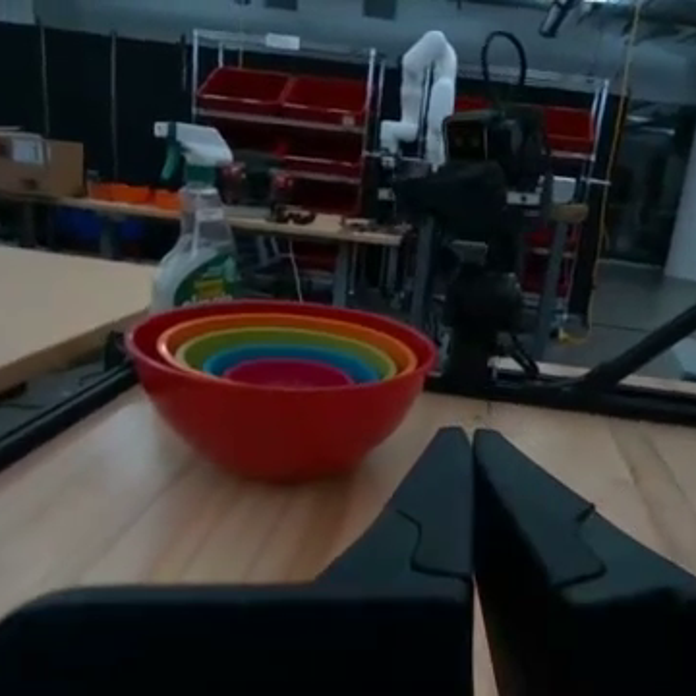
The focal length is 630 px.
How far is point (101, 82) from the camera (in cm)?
448.6
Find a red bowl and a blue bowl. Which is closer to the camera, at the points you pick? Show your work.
Red bowl: at (289, 435), depth ≈ 46.3 cm
Blue bowl: at (223, 358), depth ≈ 59.6 cm
Depths: 46.3 < 59.6
Closer: red bowl
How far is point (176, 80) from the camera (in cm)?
450.0
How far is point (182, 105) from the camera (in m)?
4.53
